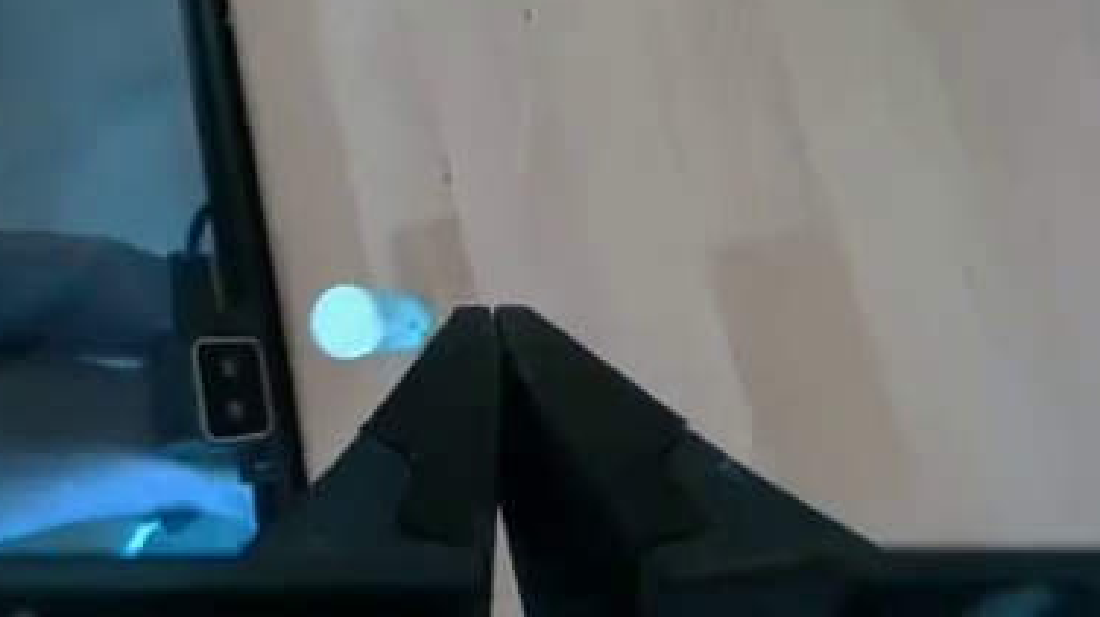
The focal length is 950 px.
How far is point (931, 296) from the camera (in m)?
0.323
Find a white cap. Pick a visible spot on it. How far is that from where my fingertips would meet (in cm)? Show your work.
Where the fingertips would meet: at (508, 343), depth ≈ 10.9 cm
White cap: at (349, 320), depth ≈ 35.2 cm
Ahead = object depth - fingertip depth = 35.2 - 10.9 = 24.3 cm
Right of the fingertips ≈ -3.5 cm
Down from the fingertips ≈ 3.3 cm
Straight-line distance = sqrt(ahead^2 + right^2 + down^2) = sqrt(24.3^2 + (-3.5)^2 + 3.3^2) = 24.8 cm
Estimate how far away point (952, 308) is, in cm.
32.0
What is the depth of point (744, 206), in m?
0.354
